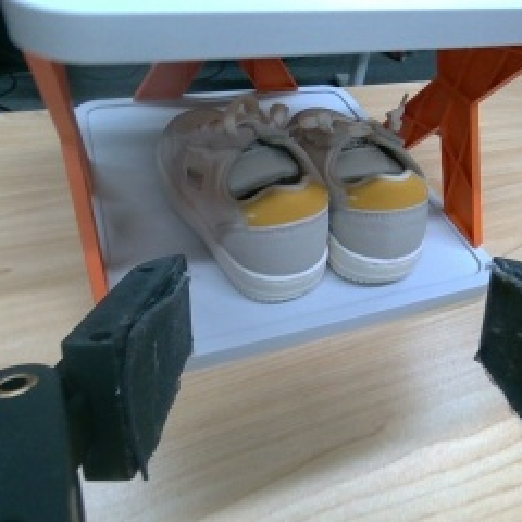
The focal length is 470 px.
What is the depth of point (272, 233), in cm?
23.8
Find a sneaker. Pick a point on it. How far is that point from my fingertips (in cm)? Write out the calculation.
Where the fingertips would meet: at (331, 292), depth ≈ 11.4 cm
Sneaker: at (244, 185), depth ≈ 24.5 cm
Forward = object depth − fingertip depth = 24.5 − 11.4 = 13.1 cm
Right of the fingertips ≈ -3.4 cm
Down from the fingertips ≈ -4.7 cm
Distance = √(forward² + right² + down²) = √(13.1² + (-3.4)² + (-4.7)²) = 14.3 cm
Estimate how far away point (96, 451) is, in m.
0.068
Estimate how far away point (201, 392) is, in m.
0.235
